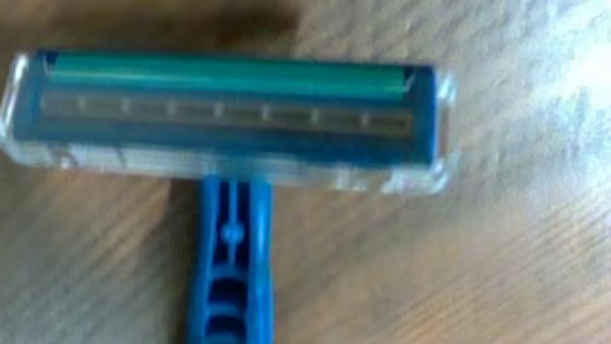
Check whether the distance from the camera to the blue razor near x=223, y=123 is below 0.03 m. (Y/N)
N
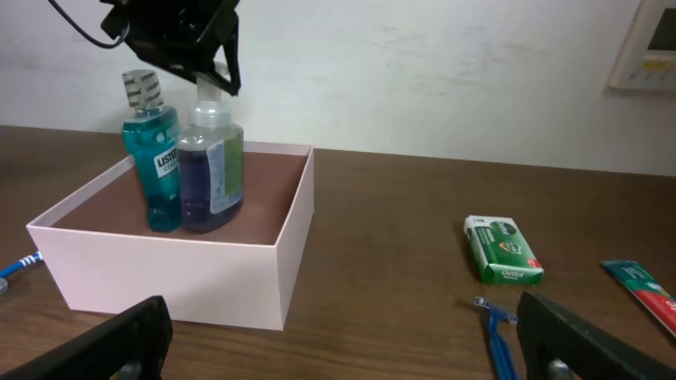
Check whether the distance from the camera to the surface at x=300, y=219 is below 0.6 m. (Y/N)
Y
